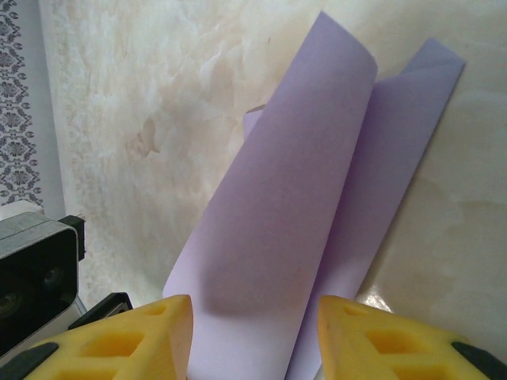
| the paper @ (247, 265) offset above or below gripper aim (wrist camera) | up 0.015 m |
